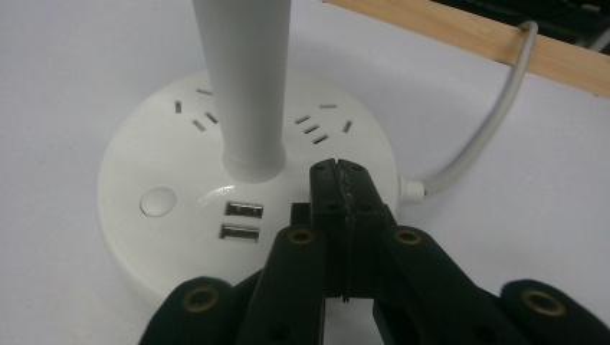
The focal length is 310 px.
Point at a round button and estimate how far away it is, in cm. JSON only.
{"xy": [157, 201], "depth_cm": 11.0}
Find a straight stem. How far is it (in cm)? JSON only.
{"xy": [243, 79], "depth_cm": 8.1}
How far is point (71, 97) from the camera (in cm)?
17.0
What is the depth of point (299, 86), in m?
0.147
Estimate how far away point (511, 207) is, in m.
0.157
